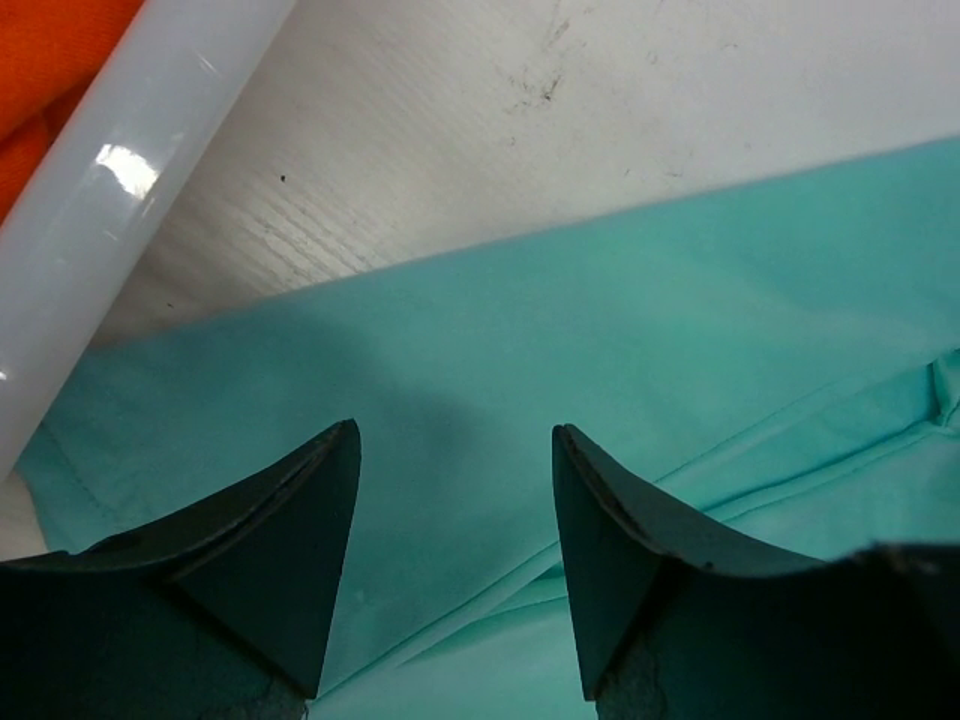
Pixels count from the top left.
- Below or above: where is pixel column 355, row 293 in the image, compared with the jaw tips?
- Above.
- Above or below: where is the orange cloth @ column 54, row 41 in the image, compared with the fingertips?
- Above.
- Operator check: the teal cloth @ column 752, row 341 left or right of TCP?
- Right.
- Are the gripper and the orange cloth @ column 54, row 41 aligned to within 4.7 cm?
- No.
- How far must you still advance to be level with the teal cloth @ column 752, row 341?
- 8.8 cm.
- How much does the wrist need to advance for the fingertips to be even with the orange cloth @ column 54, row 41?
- 0.6 cm.
